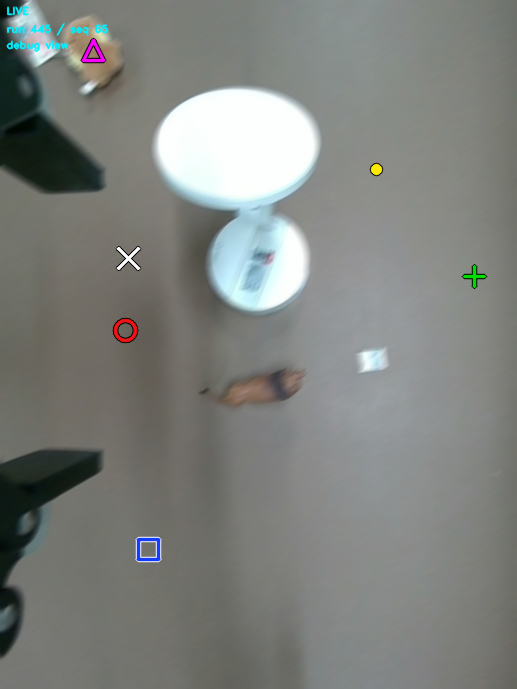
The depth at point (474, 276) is 523 mm.
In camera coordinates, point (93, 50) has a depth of 562 mm.
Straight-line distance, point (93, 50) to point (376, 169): 393 mm.
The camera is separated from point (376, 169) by 544 mm.
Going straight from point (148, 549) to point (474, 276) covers 520 mm.
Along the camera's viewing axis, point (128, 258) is 570 mm out.
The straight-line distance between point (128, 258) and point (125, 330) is 95 mm.
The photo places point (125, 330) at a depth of 564 mm.
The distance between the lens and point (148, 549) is 542 mm.
